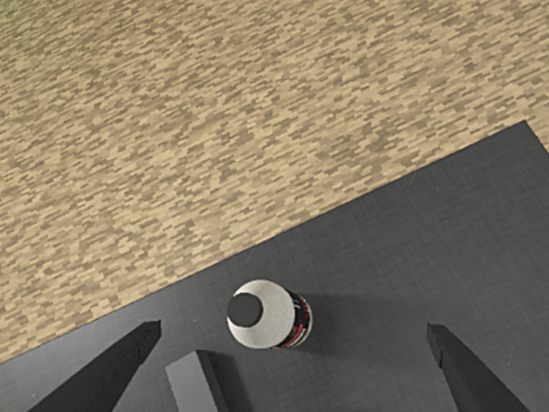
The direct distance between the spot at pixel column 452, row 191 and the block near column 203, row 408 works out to 0.4 m.
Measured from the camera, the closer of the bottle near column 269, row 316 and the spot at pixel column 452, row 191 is the bottle near column 269, row 316.
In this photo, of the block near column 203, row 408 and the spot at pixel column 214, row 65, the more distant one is the spot at pixel column 214, row 65.
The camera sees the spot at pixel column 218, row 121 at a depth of 1.5 m.
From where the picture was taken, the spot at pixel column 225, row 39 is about 1.6 m away.
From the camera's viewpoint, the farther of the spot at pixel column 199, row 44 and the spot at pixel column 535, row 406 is the spot at pixel column 199, row 44.
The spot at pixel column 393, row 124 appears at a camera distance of 1.4 m.
